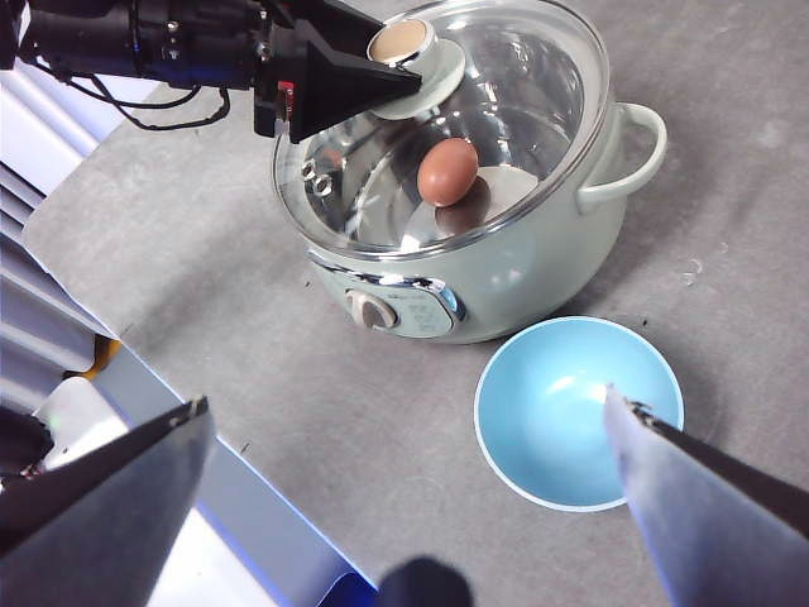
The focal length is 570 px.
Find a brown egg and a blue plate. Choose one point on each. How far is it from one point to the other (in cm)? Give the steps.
Brown egg: at (448, 171), depth ≈ 42.6 cm
Blue plate: at (540, 395), depth ≈ 39.3 cm
Offset in the image plane ≈ 17.3 cm
Depth offset = 42.6 − 39.3 = 3.3 cm
Distance = √(offset in the image plane² + depth offset²) = √(17.3² + 3.3²) = 17.6 cm
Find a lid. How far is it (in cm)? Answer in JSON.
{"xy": [529, 100], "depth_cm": 42.8}
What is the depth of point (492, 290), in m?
0.35
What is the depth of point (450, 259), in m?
0.33
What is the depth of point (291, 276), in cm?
55.1
